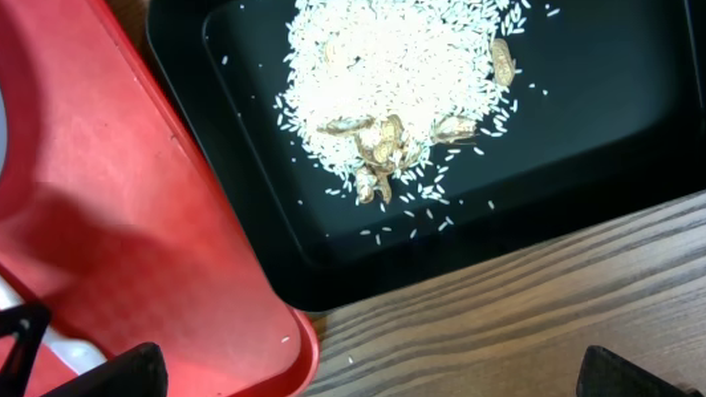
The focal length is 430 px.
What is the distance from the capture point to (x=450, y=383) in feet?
0.978

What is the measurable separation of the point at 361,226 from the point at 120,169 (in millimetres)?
156

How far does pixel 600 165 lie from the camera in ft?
0.796

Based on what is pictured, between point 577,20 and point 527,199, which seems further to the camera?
point 527,199

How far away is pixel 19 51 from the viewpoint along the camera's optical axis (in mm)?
261

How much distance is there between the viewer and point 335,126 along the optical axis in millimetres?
248

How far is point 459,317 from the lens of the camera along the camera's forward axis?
28.2 centimetres

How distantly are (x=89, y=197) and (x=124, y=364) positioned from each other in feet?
0.790

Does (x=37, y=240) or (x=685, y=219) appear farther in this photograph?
(x=37, y=240)

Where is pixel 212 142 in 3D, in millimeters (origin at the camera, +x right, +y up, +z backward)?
(-74, 29, -232)

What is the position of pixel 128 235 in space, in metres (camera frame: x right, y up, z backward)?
(-0.148, -0.025, -0.289)

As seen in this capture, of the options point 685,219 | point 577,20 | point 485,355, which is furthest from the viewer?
point 485,355

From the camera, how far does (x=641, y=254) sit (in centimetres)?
25.7

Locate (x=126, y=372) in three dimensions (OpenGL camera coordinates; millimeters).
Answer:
(-42, -33, -81)

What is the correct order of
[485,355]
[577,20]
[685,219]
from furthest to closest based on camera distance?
1. [485,355]
2. [685,219]
3. [577,20]

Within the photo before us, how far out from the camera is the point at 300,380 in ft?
0.964

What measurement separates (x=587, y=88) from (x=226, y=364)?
0.295m

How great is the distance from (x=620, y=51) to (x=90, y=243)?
34.4 centimetres

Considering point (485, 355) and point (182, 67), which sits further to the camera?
point (485, 355)

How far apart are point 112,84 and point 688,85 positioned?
32.7 cm

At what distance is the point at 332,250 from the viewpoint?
0.276 meters

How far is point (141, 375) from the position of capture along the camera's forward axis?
0.086 meters

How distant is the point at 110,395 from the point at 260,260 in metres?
0.167
